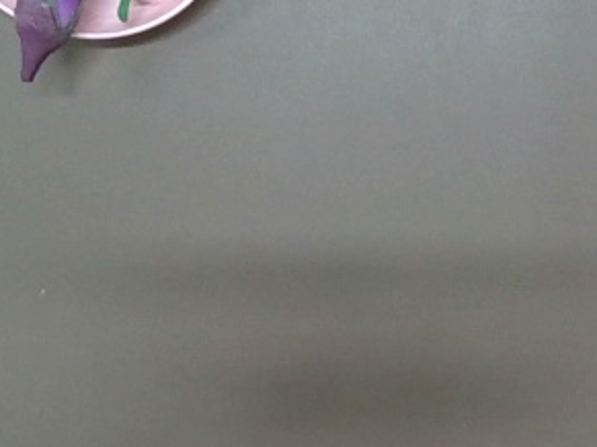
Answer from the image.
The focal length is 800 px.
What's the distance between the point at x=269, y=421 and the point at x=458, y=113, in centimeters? 26.3 centimeters
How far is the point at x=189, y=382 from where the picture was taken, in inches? 23.4 inches
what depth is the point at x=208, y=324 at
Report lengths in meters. 0.587 meters
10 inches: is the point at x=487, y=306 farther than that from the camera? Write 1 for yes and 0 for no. 1
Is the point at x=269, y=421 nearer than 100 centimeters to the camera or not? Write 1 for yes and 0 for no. 1
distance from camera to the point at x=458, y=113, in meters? 0.543 meters
